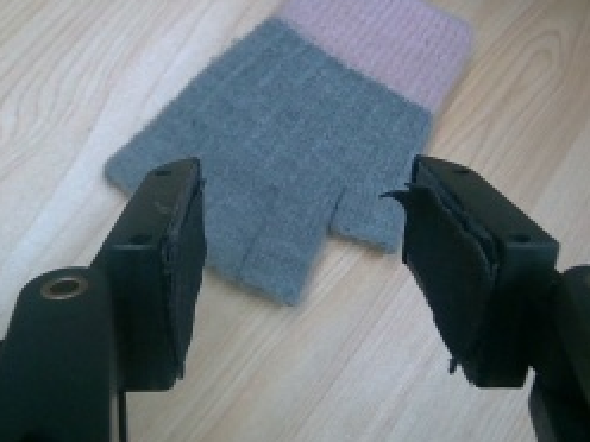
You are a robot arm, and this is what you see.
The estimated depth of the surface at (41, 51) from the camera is 22 centimetres.
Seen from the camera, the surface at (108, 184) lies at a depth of 20 centimetres.
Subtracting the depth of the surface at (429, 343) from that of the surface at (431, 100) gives 3 centimetres.
